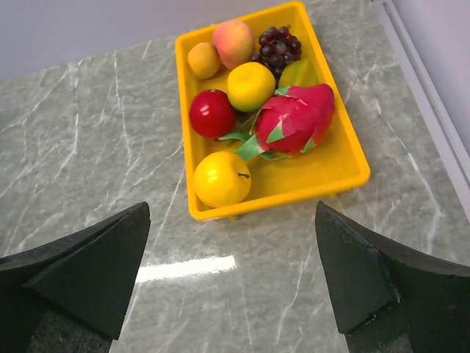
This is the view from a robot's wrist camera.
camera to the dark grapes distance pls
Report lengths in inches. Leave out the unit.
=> 18.9
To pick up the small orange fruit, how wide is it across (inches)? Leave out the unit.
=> 2.2
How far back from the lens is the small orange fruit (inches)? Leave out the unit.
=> 20.4
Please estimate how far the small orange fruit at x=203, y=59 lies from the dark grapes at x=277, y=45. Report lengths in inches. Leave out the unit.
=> 5.3
